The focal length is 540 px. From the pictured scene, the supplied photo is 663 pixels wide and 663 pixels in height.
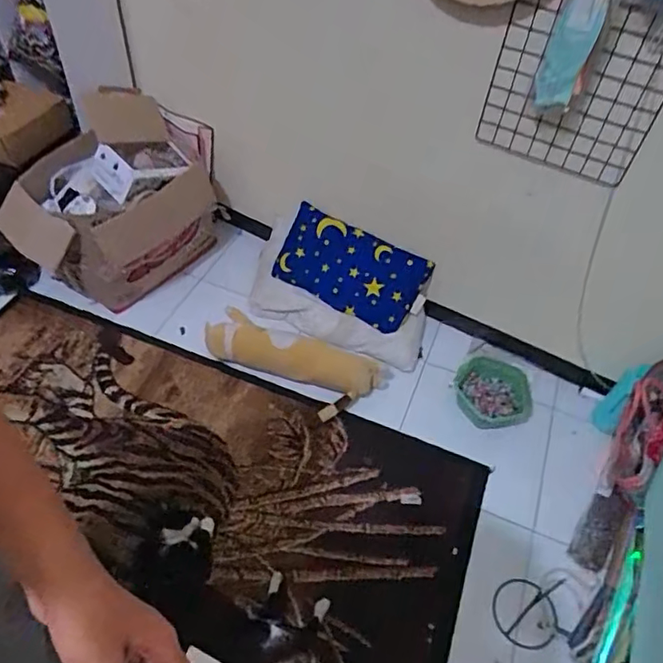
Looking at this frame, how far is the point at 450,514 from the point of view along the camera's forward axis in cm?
137.6

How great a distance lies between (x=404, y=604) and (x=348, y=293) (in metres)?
0.852

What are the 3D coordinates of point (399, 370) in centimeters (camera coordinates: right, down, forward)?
(20.3, 11.5, 162.0)

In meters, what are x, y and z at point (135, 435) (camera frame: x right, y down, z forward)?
(-0.514, 0.273, 1.425)

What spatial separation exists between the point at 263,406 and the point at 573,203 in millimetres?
984

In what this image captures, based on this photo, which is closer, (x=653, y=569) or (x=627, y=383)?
(x=653, y=569)

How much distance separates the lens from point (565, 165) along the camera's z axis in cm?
127.2

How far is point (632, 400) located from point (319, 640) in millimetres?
948

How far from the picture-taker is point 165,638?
40.0cm

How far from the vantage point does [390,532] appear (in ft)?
4.357

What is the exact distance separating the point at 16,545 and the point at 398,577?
1.055 meters

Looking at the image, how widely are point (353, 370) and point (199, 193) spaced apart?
2.216 feet

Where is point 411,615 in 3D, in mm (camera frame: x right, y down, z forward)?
(179, 632, 1210)

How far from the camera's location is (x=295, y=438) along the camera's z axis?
4.818ft

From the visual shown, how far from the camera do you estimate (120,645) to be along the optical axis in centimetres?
37.5

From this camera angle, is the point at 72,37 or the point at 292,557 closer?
the point at 292,557

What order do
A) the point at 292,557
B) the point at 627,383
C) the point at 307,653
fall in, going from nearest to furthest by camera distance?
the point at 307,653 < the point at 292,557 < the point at 627,383

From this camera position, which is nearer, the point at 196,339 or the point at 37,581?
the point at 37,581

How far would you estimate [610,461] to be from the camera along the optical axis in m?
1.426

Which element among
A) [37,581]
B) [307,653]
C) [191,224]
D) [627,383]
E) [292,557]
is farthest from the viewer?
[191,224]

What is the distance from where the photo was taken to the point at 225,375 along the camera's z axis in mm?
1566

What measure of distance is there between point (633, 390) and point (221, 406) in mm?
1070

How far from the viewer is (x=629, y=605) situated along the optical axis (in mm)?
1157
